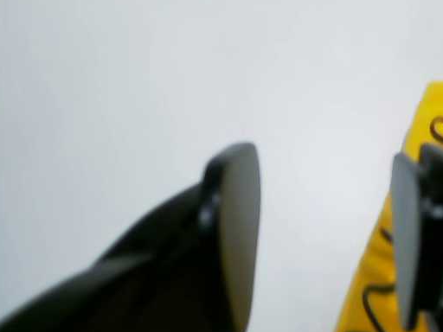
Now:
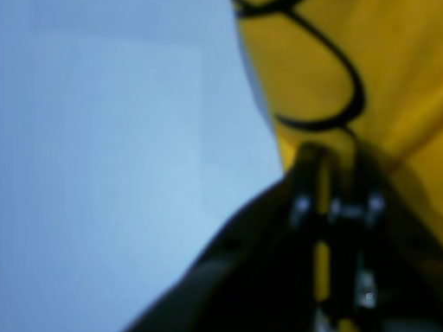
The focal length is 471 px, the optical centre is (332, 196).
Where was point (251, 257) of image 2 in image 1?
on the gripper
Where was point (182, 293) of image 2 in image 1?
on the gripper
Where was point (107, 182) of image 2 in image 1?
out of view
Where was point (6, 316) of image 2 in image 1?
out of view
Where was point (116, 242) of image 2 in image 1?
out of view
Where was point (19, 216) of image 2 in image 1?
out of view
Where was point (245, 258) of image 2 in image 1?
on the gripper
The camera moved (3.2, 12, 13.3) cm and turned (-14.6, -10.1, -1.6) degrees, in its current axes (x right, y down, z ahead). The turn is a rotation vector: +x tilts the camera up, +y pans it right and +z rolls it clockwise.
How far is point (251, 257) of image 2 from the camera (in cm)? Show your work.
Match in image 1: it moves with the camera, so can't triangulate
Estimated depth ≈ 8.2 cm
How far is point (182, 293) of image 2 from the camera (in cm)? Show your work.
Match in image 1: it moves with the camera, so can't triangulate
Estimated depth ≈ 7.3 cm
